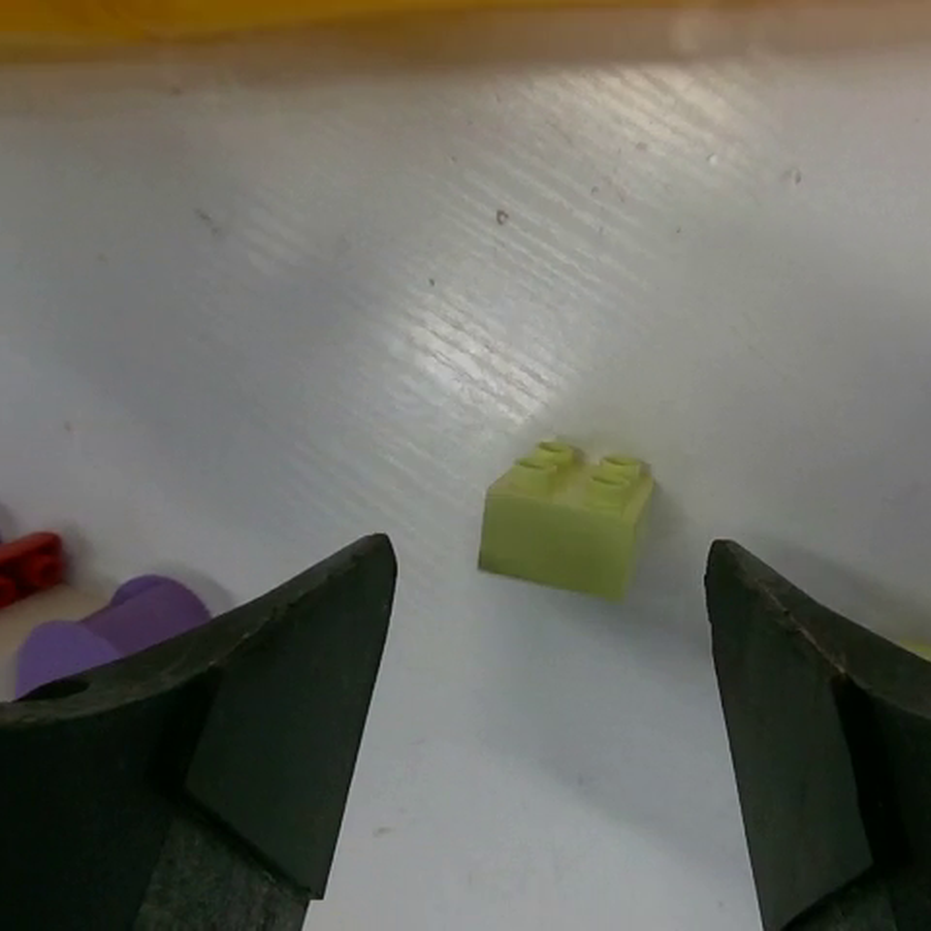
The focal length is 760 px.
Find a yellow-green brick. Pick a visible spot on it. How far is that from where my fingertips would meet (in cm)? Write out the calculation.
Where the fingertips would meet: pixel (546, 556), depth ≈ 14.9 cm
Yellow-green brick: pixel (565, 514), depth ≈ 15.5 cm
Forward = object depth − fingertip depth = 15.5 − 14.9 = 0.6 cm
Right of the fingertips ≈ 0.4 cm
Down from the fingertips ≈ -0.8 cm
Straight-line distance = √(forward² + right² + down²) = √(0.6² + 0.4² + (-0.8)²) = 1.1 cm
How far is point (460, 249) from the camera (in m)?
0.177
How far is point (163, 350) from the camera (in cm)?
20.2
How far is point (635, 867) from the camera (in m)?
0.211
